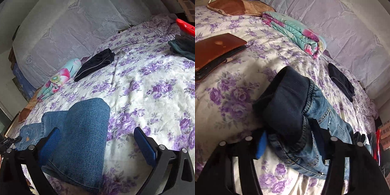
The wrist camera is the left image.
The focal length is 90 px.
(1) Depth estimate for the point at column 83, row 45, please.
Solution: 79.0 cm.
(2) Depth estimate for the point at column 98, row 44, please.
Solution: 73.4 cm.
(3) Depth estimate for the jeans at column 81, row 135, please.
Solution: 12.2 cm.
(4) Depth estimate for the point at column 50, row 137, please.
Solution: 8.7 cm.
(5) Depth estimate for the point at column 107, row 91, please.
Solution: 24.8 cm.
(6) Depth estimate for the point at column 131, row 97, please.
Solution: 17.3 cm.
